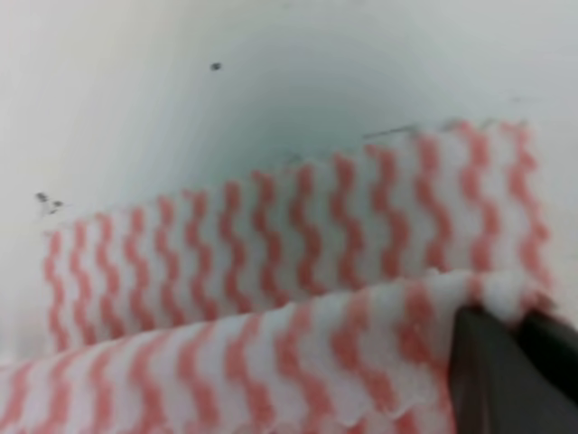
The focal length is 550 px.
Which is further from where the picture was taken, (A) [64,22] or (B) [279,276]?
(A) [64,22]

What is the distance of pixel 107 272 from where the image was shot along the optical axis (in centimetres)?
22.3

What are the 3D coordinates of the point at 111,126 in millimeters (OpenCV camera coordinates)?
(-73, -47, 241)

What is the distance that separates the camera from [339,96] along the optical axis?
0.199 m

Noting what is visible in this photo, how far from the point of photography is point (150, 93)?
23.5 centimetres

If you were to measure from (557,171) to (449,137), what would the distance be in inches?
1.27

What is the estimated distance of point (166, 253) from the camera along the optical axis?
213 mm

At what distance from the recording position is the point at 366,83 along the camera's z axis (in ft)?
0.642

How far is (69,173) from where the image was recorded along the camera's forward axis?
24.6 centimetres

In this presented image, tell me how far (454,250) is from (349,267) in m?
0.037

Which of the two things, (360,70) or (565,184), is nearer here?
(565,184)

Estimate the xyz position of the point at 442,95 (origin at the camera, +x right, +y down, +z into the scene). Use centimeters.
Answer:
(5.4, -4.6, 18.4)

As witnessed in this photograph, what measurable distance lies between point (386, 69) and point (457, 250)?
0.075 meters

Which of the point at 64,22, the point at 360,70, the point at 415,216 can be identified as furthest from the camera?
the point at 64,22

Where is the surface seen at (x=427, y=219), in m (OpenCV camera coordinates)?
(0.043, -0.004, 0.158)

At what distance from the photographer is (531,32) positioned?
17.6 centimetres

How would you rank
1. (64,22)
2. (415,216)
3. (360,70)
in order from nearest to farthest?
(415,216) → (360,70) → (64,22)

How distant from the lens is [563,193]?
0.516ft

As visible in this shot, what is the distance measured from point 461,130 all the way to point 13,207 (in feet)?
0.650

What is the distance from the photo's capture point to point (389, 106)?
0.625 ft

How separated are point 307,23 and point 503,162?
0.095 metres

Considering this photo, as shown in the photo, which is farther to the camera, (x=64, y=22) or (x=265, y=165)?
(x=64, y=22)

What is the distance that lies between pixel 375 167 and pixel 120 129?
0.121 m
